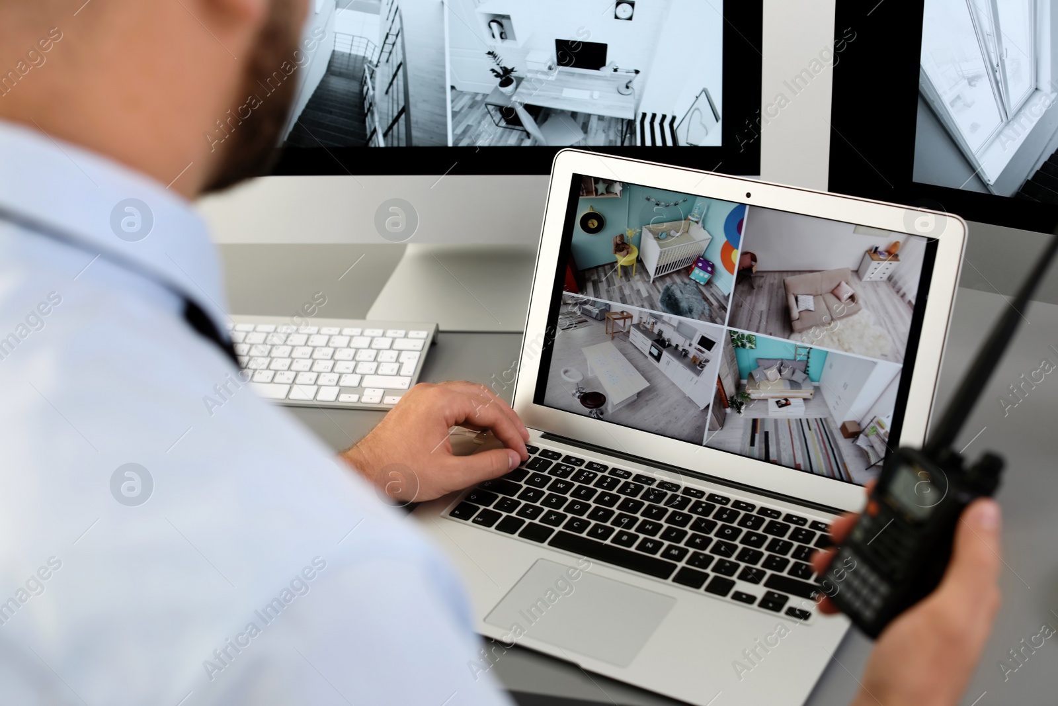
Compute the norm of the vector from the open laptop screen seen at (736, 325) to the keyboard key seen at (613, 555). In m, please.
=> 0.206 m
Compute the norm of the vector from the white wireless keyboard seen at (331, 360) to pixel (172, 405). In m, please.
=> 0.555 m
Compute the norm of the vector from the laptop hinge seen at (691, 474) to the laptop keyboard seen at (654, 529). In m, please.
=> 0.084 m
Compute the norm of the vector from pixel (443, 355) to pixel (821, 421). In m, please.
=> 0.376 m
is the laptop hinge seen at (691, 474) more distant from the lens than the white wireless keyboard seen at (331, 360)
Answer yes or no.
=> No
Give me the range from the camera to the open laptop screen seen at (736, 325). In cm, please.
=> 77.7 cm
